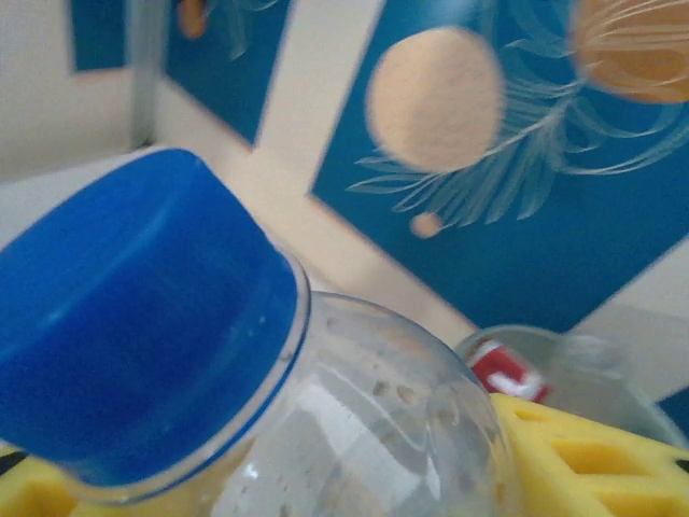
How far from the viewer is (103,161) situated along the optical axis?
29.71 inches

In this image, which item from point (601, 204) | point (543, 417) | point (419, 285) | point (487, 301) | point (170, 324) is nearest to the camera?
point (170, 324)

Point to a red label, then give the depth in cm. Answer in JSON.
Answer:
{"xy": [504, 372], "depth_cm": 34.8}

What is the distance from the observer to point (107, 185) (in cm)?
6.8

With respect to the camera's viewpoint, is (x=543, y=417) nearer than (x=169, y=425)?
No

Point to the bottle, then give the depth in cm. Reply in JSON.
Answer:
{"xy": [366, 420], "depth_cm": 5.9}

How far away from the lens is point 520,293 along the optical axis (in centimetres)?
54.9

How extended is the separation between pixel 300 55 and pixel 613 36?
0.38 m

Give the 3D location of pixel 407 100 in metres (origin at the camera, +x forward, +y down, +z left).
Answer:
(0.528, -0.198, -0.081)

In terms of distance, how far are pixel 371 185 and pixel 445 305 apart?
0.675ft

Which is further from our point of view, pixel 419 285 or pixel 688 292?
pixel 419 285

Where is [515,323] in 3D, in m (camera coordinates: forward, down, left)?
(0.572, 0.088, -0.234)

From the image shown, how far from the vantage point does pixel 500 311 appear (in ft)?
1.89

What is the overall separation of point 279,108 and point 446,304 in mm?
390

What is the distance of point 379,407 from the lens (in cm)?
6.1

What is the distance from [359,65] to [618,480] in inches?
22.16

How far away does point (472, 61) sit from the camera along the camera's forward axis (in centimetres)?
46.7

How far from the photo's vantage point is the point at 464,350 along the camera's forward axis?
36.4 centimetres

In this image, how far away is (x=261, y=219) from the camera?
781 mm
